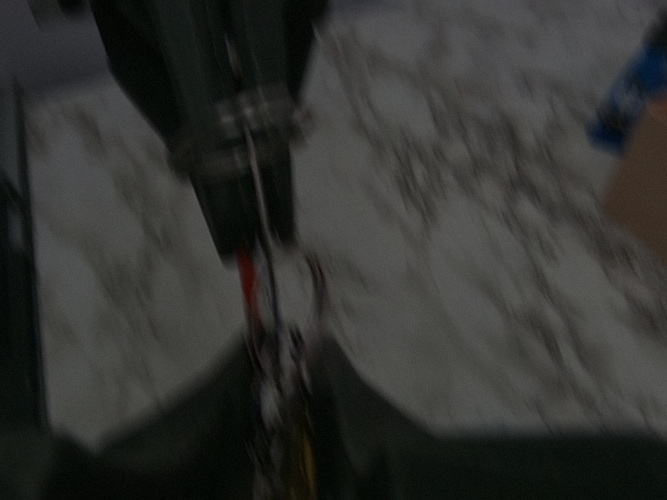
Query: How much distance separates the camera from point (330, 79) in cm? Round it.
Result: 55 centimeters
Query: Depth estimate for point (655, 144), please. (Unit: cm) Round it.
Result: 34 centimeters
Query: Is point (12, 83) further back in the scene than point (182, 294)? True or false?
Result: true
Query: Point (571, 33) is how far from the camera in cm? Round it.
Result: 59 centimeters
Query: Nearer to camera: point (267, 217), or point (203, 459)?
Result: point (203, 459)
